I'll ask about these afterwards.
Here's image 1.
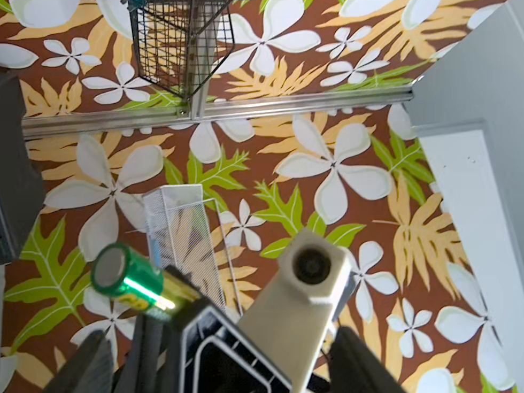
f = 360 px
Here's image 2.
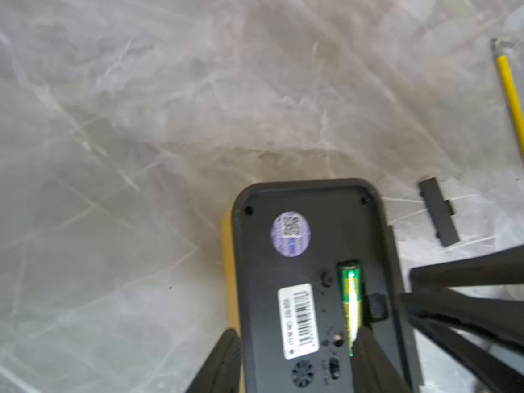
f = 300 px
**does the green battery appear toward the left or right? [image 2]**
right

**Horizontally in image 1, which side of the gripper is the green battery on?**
left

